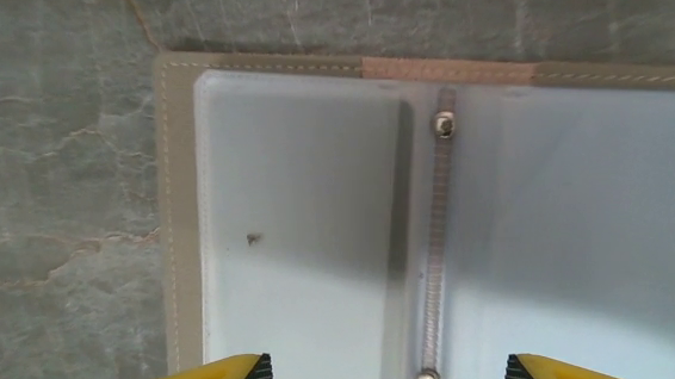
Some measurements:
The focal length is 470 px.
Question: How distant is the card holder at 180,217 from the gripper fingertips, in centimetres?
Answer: Something like 8.6 centimetres.

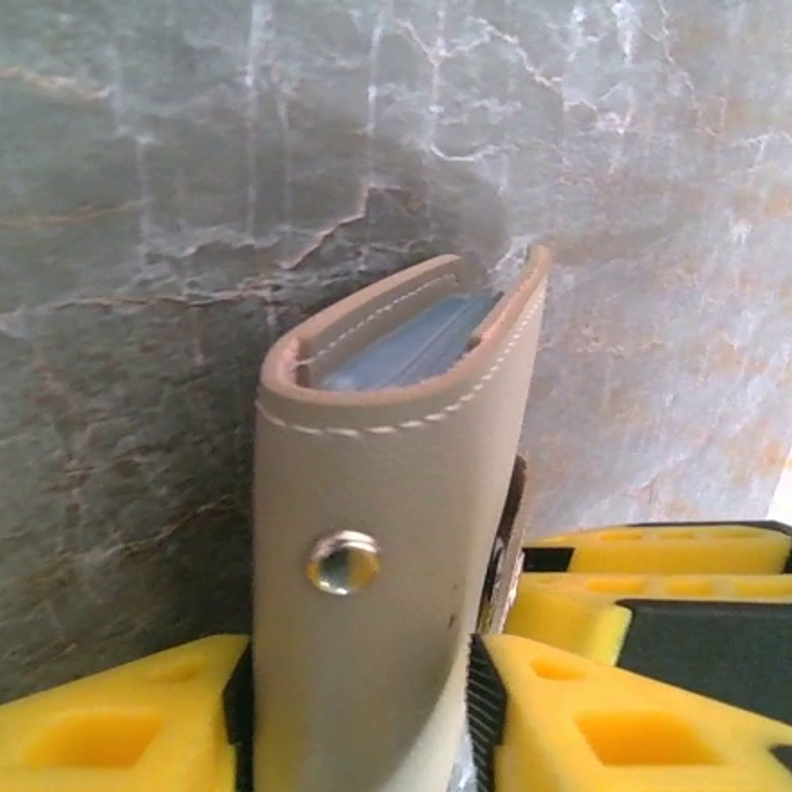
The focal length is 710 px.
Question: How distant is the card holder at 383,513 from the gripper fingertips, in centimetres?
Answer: Something like 3.6 centimetres.

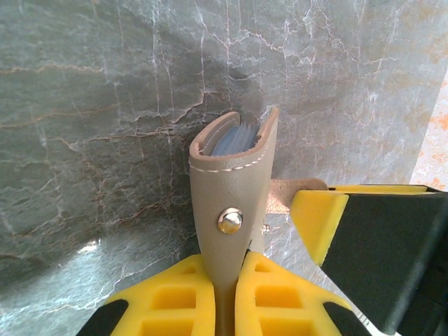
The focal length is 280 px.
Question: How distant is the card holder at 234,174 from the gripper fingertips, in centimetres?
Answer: Something like 4.4 centimetres.

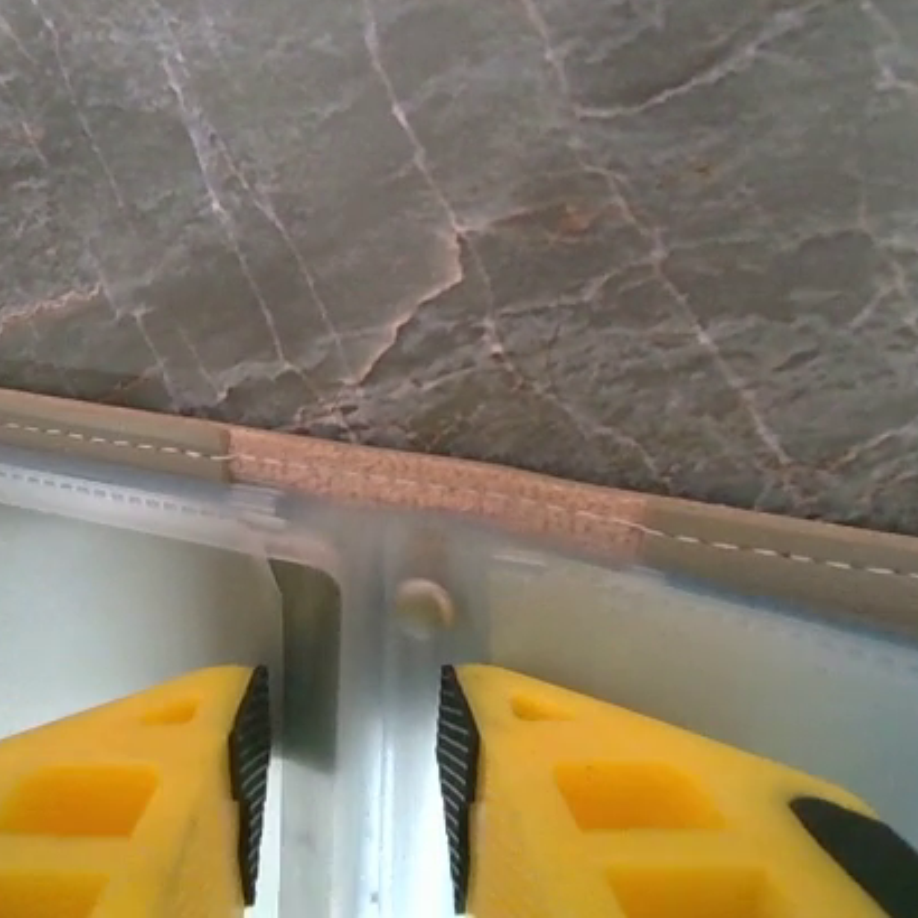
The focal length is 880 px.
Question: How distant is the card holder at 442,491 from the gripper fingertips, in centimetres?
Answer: Something like 2.5 centimetres.

